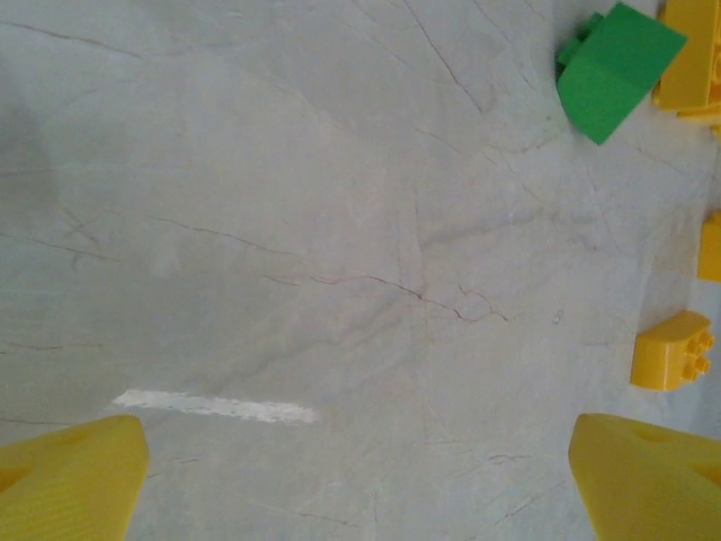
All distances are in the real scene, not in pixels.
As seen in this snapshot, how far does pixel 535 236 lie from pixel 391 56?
9.7cm

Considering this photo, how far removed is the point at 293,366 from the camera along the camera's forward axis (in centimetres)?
13.2

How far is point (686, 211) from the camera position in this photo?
0.258 m

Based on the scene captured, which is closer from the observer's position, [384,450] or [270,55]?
[270,55]

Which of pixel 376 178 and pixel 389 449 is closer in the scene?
pixel 376 178

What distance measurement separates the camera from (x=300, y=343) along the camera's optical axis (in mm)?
132

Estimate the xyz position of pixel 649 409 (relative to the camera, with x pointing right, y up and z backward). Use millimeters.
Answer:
(194, -90, -288)

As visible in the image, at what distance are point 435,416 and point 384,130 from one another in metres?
0.109

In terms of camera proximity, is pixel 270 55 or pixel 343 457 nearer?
pixel 270 55

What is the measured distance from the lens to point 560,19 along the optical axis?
0.165 m

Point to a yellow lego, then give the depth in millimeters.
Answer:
[674,351], 248 millimeters

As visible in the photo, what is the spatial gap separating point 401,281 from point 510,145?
6.8 centimetres

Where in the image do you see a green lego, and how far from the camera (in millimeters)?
[614,69], 155 millimeters

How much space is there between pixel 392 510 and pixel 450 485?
0.031m

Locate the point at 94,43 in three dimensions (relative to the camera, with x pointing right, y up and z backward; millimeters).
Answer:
(-53, 47, -90)

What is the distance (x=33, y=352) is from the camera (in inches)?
3.75

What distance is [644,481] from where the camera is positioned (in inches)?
2.79

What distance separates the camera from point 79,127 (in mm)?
92

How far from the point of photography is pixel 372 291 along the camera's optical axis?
0.142 meters
